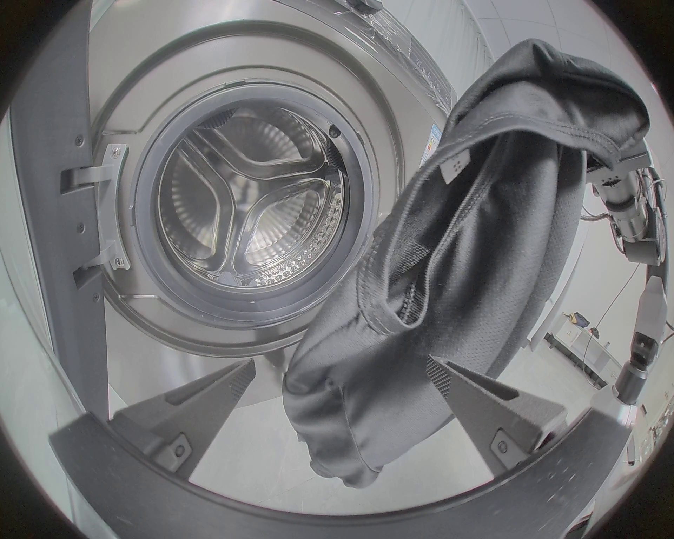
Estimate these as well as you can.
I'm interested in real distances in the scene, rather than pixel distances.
### dist the spot at (192,323) to the spot at (204,351)?
As the crow flies, the spot at (192,323) to the spot at (204,351) is 5.9 centimeters.

### the depth at the spot at (229,350)?
Along the camera's viewing axis, the spot at (229,350) is 25.4 centimeters out.

### Compute the depth of the spot at (285,230) in camera coordinates.
Judging by eye, the spot at (285,230) is 51.9 centimeters from the camera.

### camera to the spot at (389,175) longer than camera to the spot at (192,323)?
yes

### Are the camera and the spot at (204,351) separated by more than 14 centimeters?
yes

### Ranking the spot at (196,146) and the spot at (384,127) by distance from the camera, which comes out farther?
Out of the spot at (196,146) and the spot at (384,127), the one further from the camera is the spot at (196,146).

### How far do you reckon the spot at (285,230) is from the spot at (389,175)?
The distance of the spot at (285,230) from the spot at (389,175) is about 34.3 centimeters.

### Please give distance of the spot at (229,350) from the spot at (384,127).
Taking depth into account, the spot at (229,350) and the spot at (384,127) are 42.1 centimeters apart.

